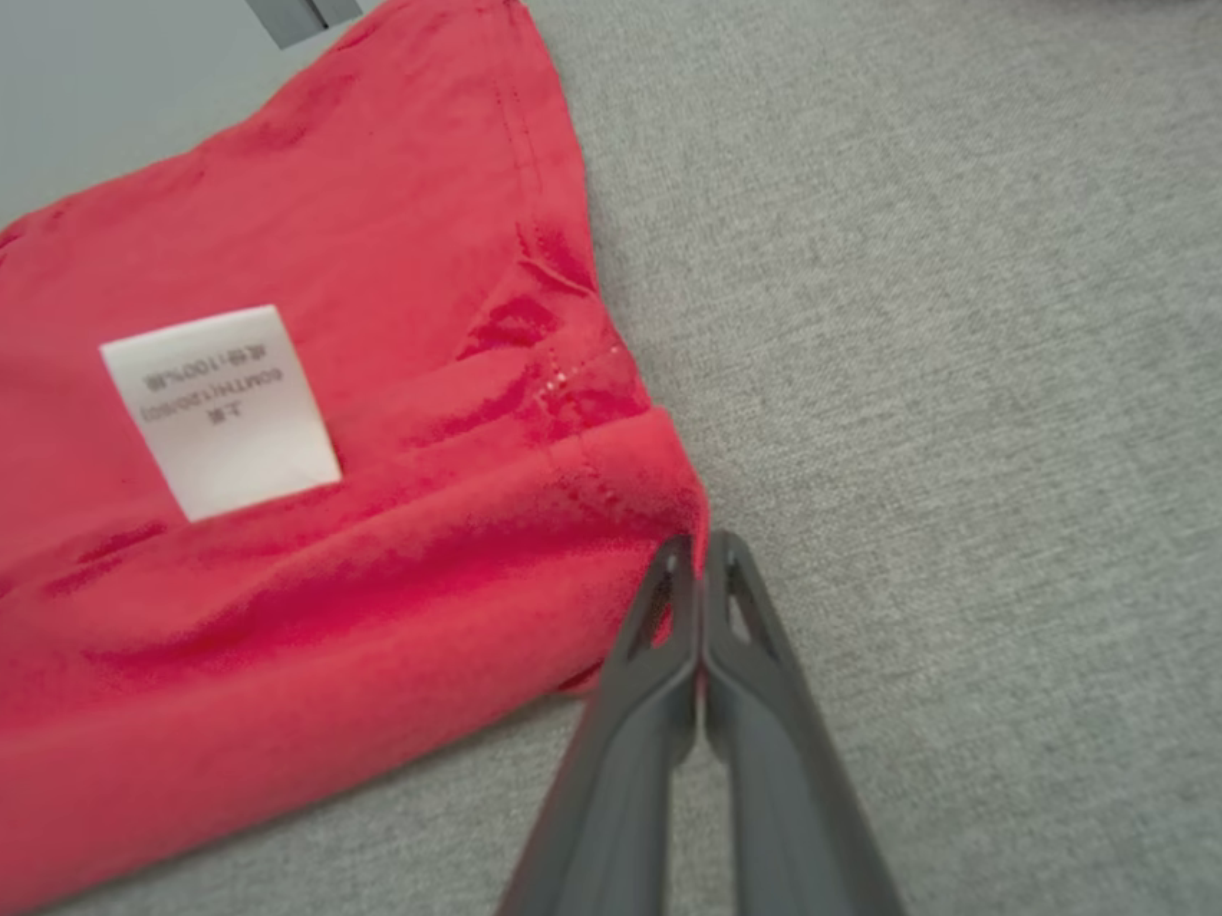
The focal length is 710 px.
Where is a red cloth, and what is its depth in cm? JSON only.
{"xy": [76, 676], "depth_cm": 13.1}
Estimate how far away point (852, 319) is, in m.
0.139
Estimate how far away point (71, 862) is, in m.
0.118
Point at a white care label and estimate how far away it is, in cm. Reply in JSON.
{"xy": [210, 379], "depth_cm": 11.9}
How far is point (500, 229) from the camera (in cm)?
16.6
